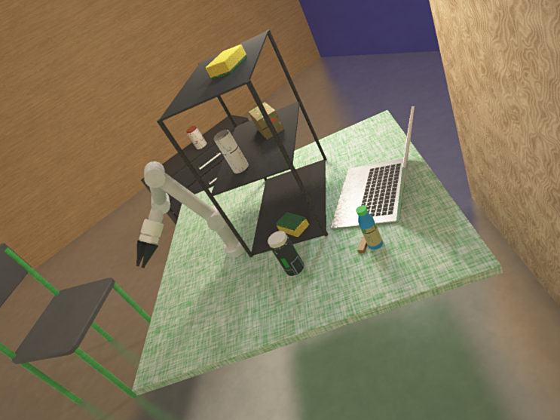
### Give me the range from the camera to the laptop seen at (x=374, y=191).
The camera is 1.34 m from the laptop seen at (x=374, y=191).

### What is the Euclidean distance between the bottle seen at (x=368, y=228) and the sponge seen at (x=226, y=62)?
0.61 m or so.

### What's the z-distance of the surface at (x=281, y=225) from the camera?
It's 1.37 m away.

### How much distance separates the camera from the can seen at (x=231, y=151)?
Approximately 1.22 m.

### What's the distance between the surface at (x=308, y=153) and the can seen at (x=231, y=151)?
It comes to 0.62 m.

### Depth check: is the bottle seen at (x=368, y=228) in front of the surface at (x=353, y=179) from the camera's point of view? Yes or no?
Yes.

